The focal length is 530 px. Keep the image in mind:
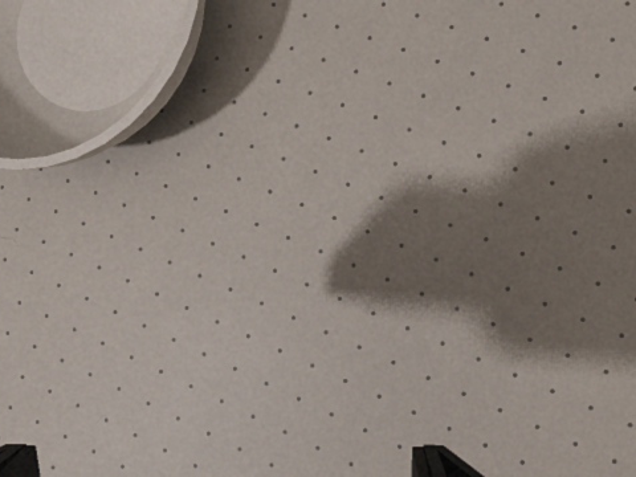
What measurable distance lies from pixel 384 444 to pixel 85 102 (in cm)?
15.2

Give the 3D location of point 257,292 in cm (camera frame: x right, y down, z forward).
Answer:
(-2.0, 1.8, 17.7)

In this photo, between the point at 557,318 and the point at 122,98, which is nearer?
the point at 557,318

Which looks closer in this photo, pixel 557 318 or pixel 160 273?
pixel 557 318

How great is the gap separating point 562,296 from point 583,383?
2.7 centimetres

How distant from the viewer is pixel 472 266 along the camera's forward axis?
0.164 m

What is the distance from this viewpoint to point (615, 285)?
15.6cm

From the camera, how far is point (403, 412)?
0.166 metres

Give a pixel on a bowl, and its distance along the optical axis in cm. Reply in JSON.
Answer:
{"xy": [47, 74], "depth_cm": 19.1}

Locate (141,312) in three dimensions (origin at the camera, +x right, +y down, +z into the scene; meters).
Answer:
(-0.060, 0.025, 0.185)

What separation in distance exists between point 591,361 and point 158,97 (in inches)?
5.81

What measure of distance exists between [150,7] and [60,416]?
14.5cm

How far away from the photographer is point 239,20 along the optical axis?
0.598 feet

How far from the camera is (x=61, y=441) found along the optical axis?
0.621 feet

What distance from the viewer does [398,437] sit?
6.56 inches

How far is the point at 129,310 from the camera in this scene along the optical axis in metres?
0.186

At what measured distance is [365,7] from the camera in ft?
0.571
